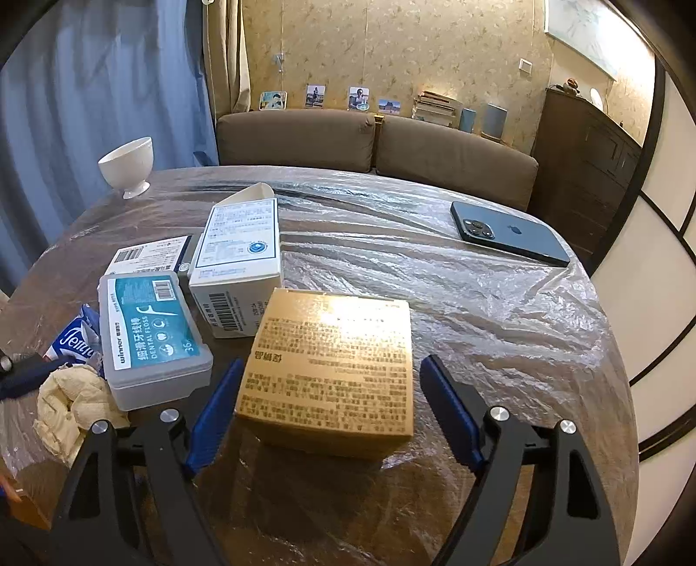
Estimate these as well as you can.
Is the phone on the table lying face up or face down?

The phone is lying face down, with its back and cameras showing.

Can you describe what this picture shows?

A gripper reaches around a golden-brown box on a plastic-covered table that also holds other boxes, a dental floss container, a white bowl and a phone, with a sofa behind it.

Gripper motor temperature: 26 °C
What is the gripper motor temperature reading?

26 °C

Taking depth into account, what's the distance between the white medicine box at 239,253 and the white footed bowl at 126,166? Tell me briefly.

About 0.286 meters.

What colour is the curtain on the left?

Light blue

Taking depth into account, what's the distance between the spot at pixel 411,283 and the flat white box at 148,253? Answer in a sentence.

I get 0.195 meters.

